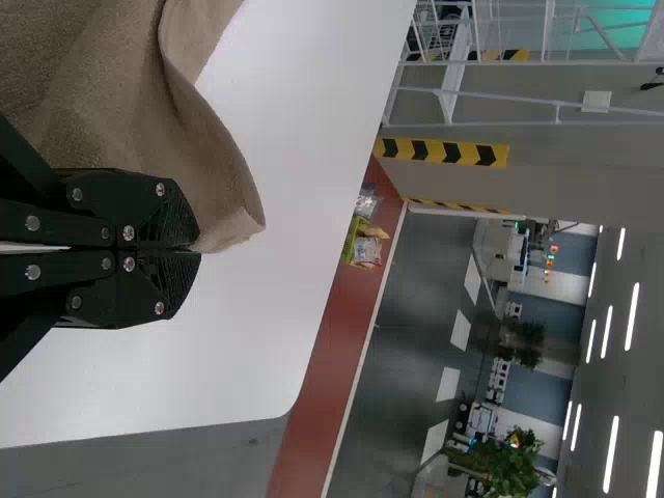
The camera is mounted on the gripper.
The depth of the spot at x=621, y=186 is 82.0 in.
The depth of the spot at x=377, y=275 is 119.8 in.
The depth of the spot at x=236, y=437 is 72.0 in.
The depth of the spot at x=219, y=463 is 69.2 in.
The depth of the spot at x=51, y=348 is 10.2 in.
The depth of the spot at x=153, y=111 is 10.7 in.
